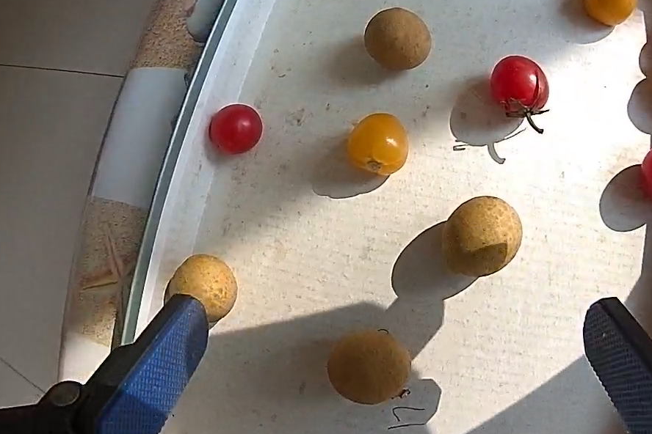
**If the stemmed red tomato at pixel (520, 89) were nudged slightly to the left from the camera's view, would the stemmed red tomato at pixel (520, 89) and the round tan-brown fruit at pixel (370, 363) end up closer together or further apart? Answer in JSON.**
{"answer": "closer together"}

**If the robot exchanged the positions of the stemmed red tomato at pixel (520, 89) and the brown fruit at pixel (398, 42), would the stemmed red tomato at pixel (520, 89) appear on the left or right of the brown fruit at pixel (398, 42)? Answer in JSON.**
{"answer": "left"}

